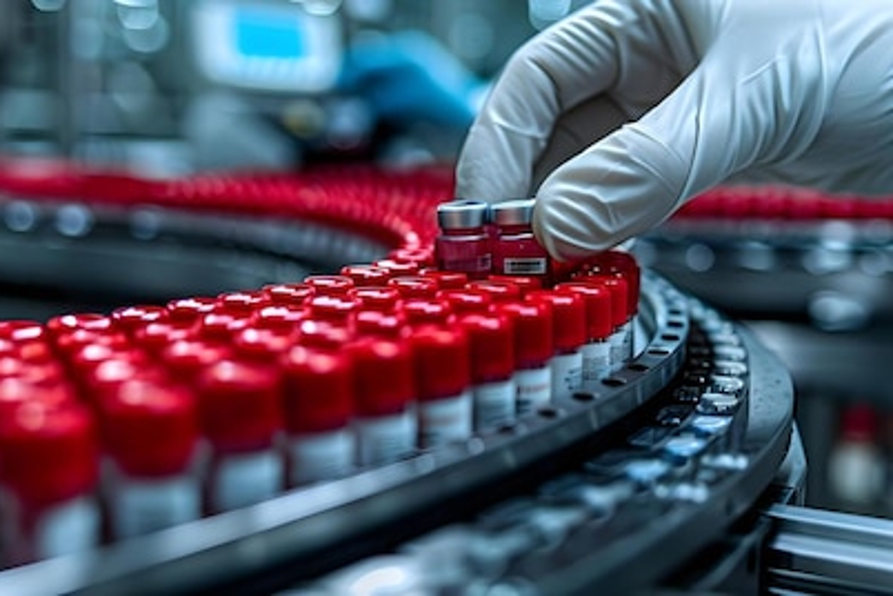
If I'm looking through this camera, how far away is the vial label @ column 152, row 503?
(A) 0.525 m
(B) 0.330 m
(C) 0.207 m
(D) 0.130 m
B
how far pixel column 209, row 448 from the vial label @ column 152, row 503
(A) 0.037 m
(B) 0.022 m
B
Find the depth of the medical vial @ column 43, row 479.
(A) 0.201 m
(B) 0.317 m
B
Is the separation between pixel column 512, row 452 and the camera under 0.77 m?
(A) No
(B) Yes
B
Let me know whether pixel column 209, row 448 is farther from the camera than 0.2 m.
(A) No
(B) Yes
B
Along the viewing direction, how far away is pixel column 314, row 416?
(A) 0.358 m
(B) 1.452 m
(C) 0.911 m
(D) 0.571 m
A
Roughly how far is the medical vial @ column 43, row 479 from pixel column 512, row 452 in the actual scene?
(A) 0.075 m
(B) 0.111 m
B
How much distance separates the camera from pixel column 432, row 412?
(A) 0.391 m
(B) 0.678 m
A
